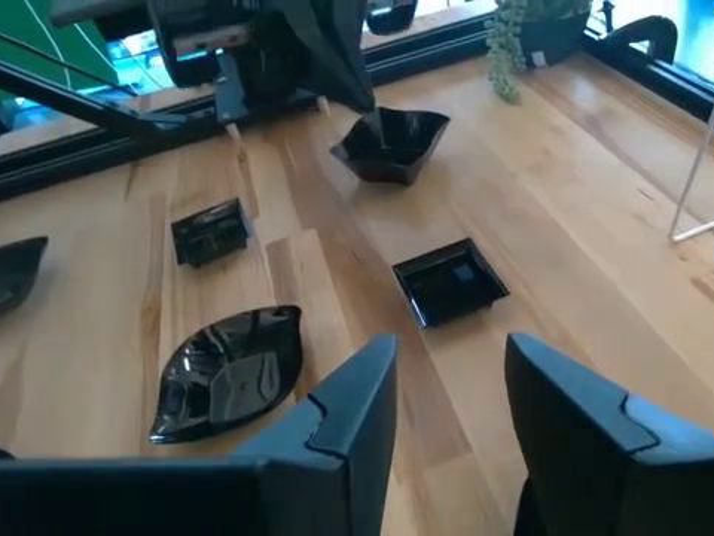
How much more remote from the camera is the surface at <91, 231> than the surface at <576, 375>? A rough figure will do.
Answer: 42 cm
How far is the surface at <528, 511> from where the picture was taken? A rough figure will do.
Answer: 23 cm
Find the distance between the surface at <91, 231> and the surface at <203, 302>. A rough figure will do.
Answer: 18 cm
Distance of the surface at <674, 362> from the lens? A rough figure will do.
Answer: 27 cm
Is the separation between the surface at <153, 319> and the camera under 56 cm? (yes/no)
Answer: Yes
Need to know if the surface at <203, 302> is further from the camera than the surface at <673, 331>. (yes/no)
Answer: Yes
